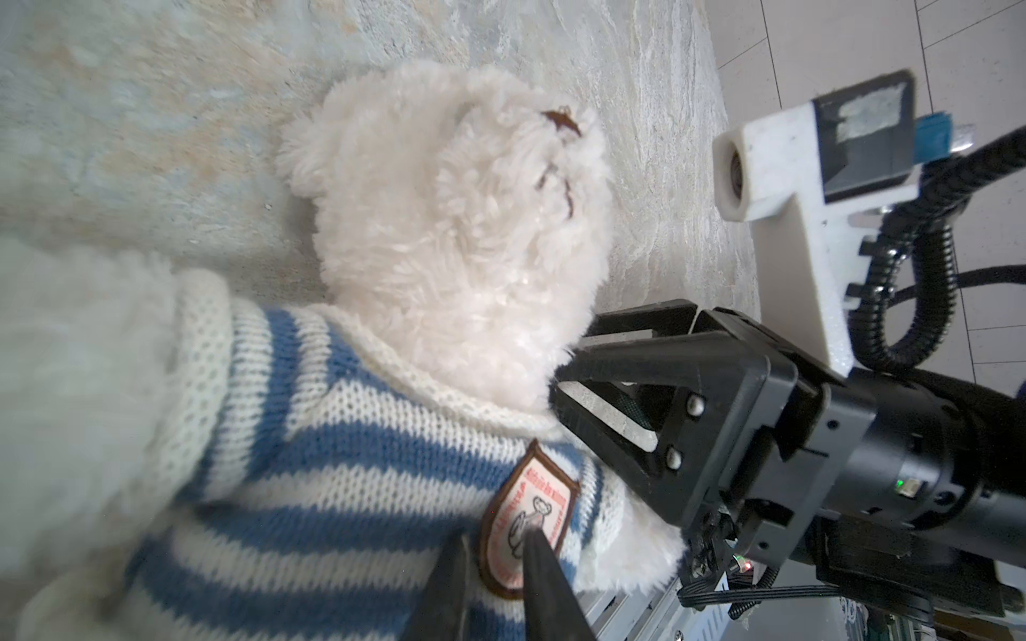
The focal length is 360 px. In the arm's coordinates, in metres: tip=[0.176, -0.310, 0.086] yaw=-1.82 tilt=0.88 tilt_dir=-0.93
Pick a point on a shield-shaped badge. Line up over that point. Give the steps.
Shield-shaped badge: at (528, 510)
Going straight down, the gripper lands at: (491, 548)
Error right in the image: about 0.015 m
Error up in the image: about 0.006 m
Image right, in the arm's axes = (cos(yaw), sin(yaw)) = (cos(-1.82), sin(-1.82)) = (-0.247, -0.969)
Image up, in the arm's axes = (-sin(yaw), cos(yaw)) = (0.969, -0.247)
Move = error right * image right + error up * image up = 0.015 * (-0.247, -0.969) + 0.006 * (0.969, -0.247) = (0.002, -0.016) m
Target = tip + move = (0.176, -0.310) + (0.002, -0.016) = (0.178, -0.326) m
Length of the move = sqrt(0.002^2 + (-0.016)^2) = 0.016 m
Lined up to begin with (within 0.02 m)? 0.016 < 0.02, so yes
